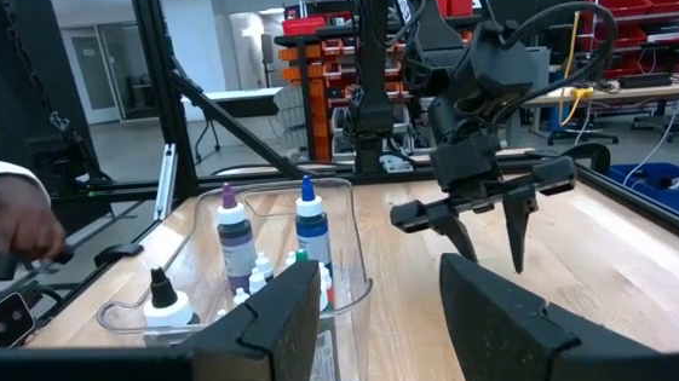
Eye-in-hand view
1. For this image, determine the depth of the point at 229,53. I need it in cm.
390
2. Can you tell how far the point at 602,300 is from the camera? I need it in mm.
362
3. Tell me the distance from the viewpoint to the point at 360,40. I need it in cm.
64
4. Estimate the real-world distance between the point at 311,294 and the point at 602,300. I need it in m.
0.39
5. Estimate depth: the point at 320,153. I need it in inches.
108
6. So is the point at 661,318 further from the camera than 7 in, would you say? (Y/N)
Y
